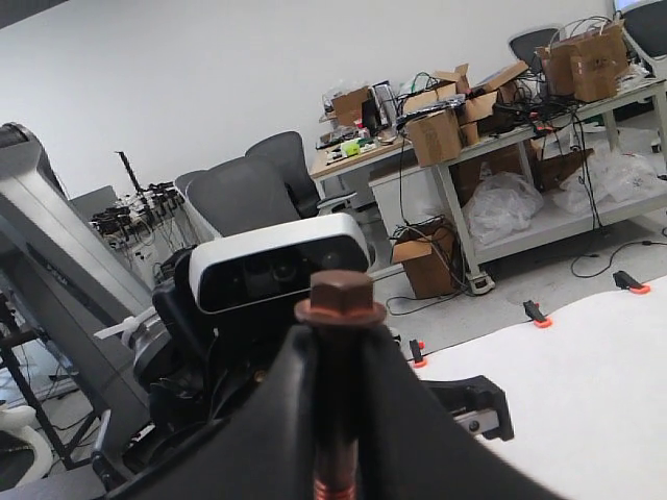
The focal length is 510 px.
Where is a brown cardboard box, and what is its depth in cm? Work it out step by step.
Location: (434, 134)
Edge pixels: (413, 145), (460, 131)
Size in pixels = sqrt((460 - 413)**2 + (145 - 131)**2) = 49 px
Real size ~ 19.9 cm
Distance = focal length * real size / size in pixels = 510 * 19.9 / 49 = 207.1 cm
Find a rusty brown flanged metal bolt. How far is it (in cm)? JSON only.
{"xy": [341, 309], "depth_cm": 10.5}
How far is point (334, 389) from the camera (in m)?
0.105
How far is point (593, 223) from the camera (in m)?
2.196
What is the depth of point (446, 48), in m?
3.471
